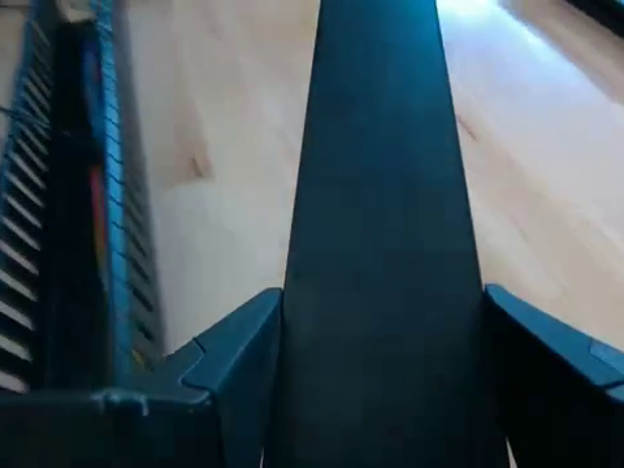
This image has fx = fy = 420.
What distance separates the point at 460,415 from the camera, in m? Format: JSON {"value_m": 0.079}
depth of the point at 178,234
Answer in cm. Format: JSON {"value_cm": 23.0}
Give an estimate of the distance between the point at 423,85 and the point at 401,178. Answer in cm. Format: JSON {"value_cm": 4.0}
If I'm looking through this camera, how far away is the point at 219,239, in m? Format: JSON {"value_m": 0.227}
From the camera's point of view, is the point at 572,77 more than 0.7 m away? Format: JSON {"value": false}
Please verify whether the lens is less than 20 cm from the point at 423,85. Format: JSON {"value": true}
